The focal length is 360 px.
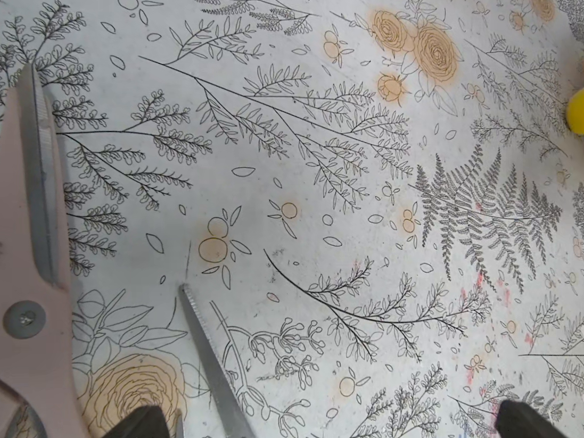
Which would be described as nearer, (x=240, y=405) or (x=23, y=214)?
(x=23, y=214)

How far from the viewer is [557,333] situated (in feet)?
0.836

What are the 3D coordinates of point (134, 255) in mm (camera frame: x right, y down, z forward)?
(-64, 14, 156)

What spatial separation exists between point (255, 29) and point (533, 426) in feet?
0.643

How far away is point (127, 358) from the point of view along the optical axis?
0.491 feet

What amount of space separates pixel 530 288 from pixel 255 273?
0.208 m

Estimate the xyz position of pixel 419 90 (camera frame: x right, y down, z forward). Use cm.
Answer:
(8.7, -8.1, 23.6)

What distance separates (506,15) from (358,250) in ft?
0.814

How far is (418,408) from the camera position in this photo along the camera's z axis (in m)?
0.198

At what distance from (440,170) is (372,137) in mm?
56

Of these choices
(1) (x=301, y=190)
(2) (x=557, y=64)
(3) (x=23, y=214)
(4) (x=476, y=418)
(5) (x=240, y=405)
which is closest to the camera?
(3) (x=23, y=214)

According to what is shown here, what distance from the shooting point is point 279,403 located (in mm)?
170

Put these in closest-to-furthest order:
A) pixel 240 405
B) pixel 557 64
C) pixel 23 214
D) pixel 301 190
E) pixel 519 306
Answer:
pixel 23 214, pixel 240 405, pixel 301 190, pixel 519 306, pixel 557 64

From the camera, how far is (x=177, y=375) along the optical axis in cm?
15.6

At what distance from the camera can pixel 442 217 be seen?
0.744ft

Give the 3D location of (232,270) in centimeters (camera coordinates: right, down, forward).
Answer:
(-2.6, 2.2, 17.1)

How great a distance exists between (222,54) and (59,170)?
0.089 metres

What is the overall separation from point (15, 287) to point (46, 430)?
0.154 ft

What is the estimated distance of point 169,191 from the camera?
6.52 inches

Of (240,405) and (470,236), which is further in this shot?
(470,236)

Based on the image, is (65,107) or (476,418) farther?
(476,418)

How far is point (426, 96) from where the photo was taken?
0.238 meters

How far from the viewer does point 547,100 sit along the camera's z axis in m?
0.296
